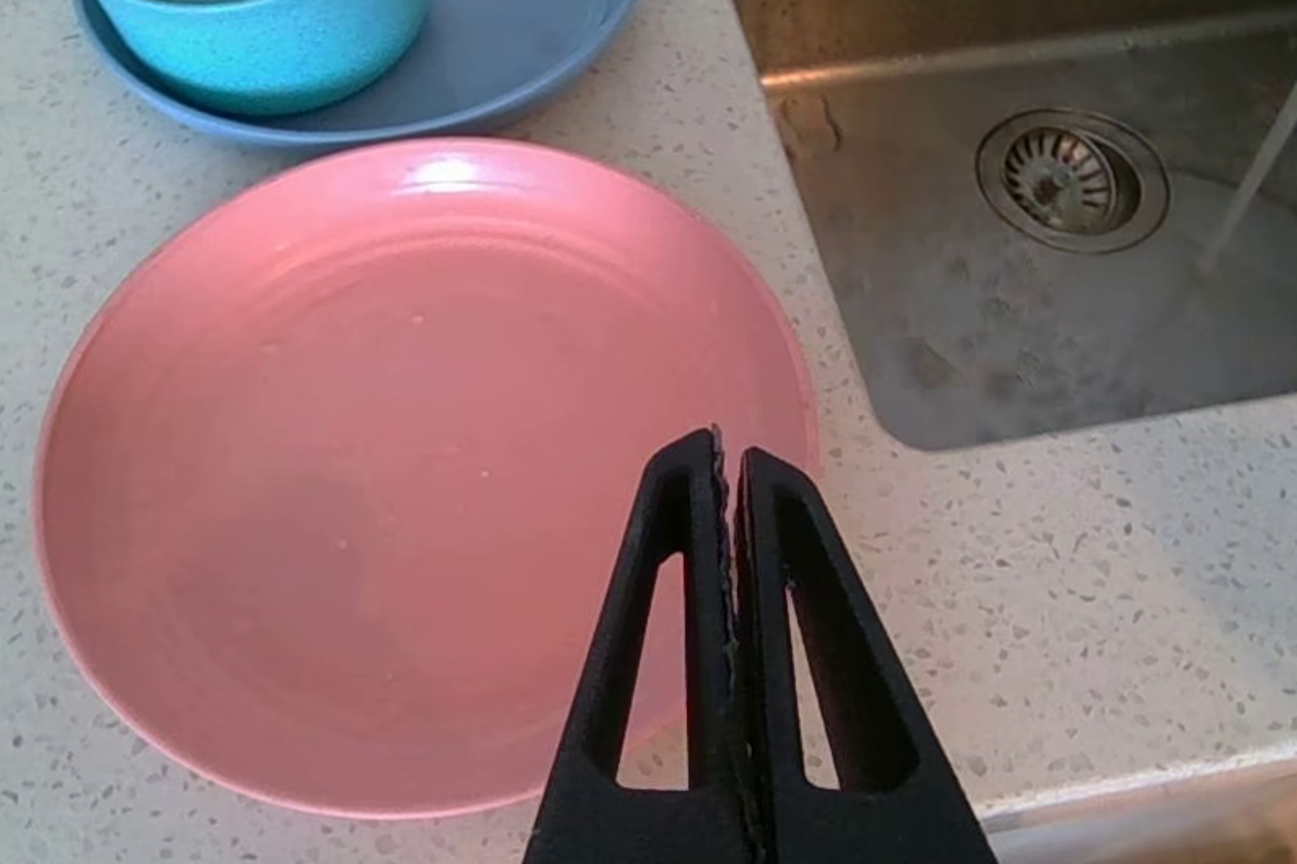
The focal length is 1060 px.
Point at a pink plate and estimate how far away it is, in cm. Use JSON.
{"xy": [384, 378], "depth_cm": 31.4}
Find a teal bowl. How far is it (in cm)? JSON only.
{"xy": [261, 7], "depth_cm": 31.3}
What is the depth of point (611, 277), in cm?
32.3
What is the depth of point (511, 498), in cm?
29.9
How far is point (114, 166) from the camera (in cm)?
35.4
